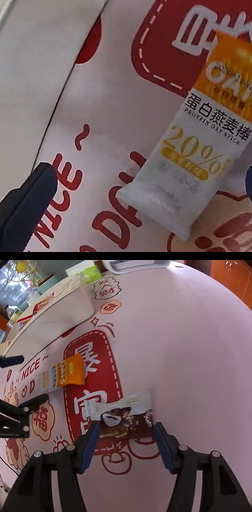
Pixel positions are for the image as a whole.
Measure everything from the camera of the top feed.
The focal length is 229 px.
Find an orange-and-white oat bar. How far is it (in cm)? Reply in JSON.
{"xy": [210, 124], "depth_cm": 11.6}
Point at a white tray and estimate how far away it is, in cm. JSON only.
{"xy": [31, 27], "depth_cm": 12.3}
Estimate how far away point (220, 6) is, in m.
0.144
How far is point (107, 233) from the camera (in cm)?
14.4
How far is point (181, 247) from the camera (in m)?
0.125
